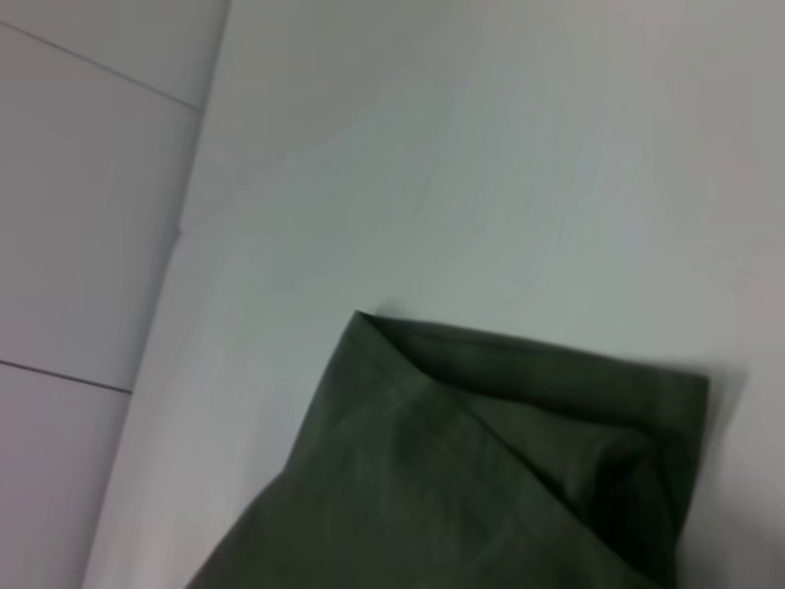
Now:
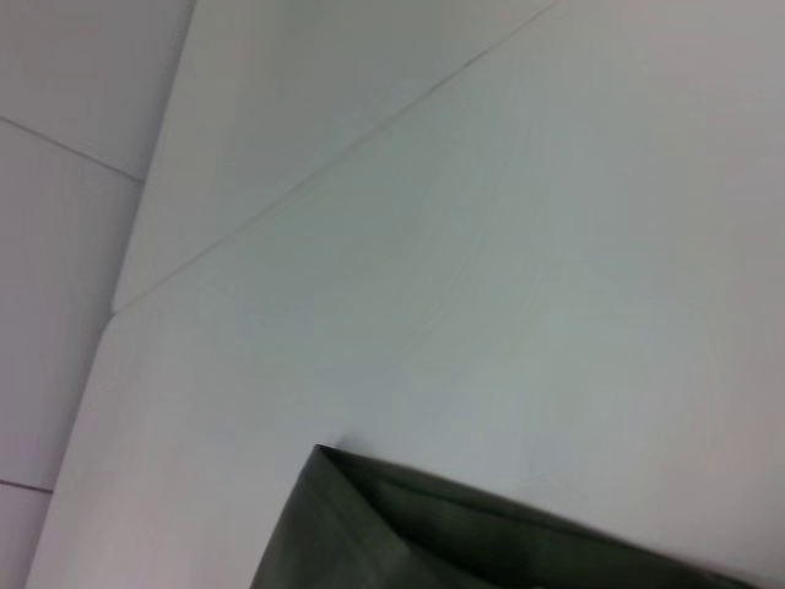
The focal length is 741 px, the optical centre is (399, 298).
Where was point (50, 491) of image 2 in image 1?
[130, 391]
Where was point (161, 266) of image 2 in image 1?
[222, 185]
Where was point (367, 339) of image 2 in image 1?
[401, 224]
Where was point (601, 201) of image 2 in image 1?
[601, 78]
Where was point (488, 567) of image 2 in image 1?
[494, 388]
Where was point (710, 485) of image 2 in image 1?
[670, 299]
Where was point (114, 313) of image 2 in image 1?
[182, 232]
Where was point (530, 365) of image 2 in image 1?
[535, 225]
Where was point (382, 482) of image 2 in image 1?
[411, 336]
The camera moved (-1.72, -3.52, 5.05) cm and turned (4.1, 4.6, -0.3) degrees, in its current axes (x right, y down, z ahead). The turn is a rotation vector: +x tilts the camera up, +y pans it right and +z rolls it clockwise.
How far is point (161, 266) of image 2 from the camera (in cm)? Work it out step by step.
Match in image 1: (222, 185)
Lens distortion: small
Corrected for the turn = (222, 185) rotated by (-4.1, -4.6, 0.3) degrees = (160, 236)
Parallax in y = 236 - 266 = -30 px
Pixels from centre = 236 - 298 = -62 px
Depth = (focal length × move down - pixels from centre × move ahead) / parallax = (741 × (-3.52) - (-62) × 5.05) / (-30) = (-2608.32 - (-313.1)) / (-30) = -2295.22 / (-30) = 76.5 cm
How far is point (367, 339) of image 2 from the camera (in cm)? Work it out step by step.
Match in image 1: (401, 224)
Lens distortion: small
Corrected for the turn = (401, 224) rotated by (-4.1, -4.6, 0.3) degrees = (342, 277)
Parallax in y = 277 - 339 = -62 px
Pixels from centre = 277 - 298 = -21 px
Depth = (focal length × move down - pixels from centre × move ahead) / parallax = (741 × (-3.52) - (-21) × 5.05) / (-62) = (-2608.32 - (-106.05)) / (-62) = -2502.27 / (-62) = 40.4 cm
